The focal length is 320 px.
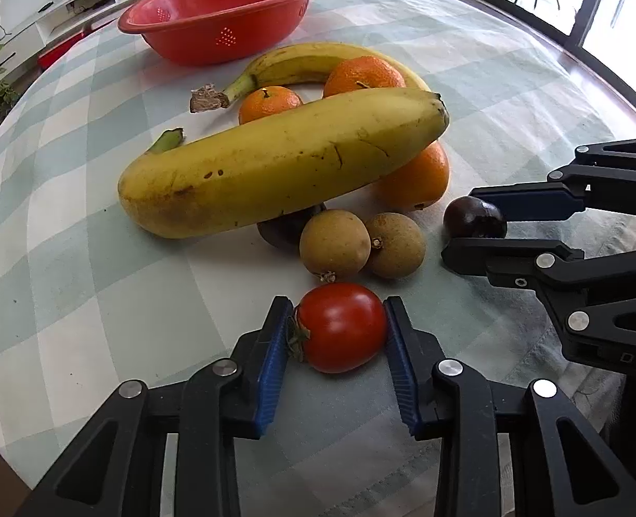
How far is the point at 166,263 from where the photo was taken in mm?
140

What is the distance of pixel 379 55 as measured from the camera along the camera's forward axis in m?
0.174

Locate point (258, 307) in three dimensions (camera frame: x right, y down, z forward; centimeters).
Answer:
(-2.5, 2.0, 13.1)

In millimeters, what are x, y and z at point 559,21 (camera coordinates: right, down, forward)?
(1731, -1645, 1300)

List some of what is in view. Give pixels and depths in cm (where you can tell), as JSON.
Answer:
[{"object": "checked cloth", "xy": [61, 287]}, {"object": "tomato", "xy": [341, 327], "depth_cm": 9.8}, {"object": "red bowl", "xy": [227, 17], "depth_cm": 15.8}, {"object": "large banana", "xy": [279, 168], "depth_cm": 9.8}]

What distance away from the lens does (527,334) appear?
0.381 ft

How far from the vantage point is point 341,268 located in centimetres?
10.8

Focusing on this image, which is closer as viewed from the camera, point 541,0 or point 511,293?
point 511,293

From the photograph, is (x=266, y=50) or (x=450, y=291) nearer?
(x=450, y=291)

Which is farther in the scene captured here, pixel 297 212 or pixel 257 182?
pixel 297 212

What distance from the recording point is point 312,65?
18.1 centimetres

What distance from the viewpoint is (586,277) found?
0.074 meters

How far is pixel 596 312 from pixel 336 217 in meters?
0.091

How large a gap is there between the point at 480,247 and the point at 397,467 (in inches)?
3.60

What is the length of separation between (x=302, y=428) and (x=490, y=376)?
0.077 m

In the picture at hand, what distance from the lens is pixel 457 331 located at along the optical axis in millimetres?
122

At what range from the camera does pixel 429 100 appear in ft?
0.321

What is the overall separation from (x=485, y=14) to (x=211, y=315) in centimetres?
46.5
